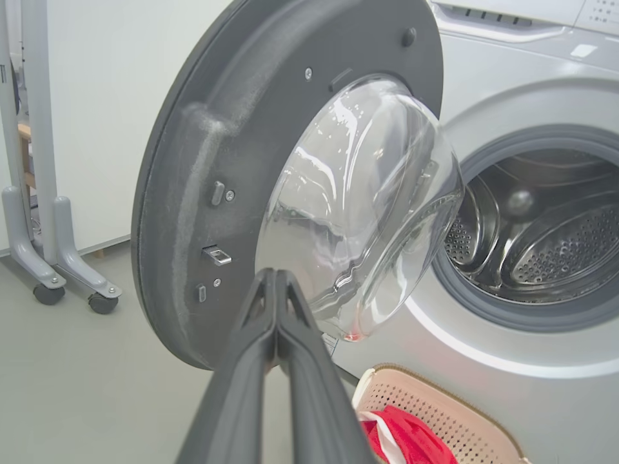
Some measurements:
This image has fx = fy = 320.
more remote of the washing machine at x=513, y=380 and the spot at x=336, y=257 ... The washing machine at x=513, y=380
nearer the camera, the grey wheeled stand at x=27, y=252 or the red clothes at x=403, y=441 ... The red clothes
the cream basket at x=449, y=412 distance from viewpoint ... 601mm
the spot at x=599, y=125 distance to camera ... 454mm
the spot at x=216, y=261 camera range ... 212mm
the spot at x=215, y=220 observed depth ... 205mm
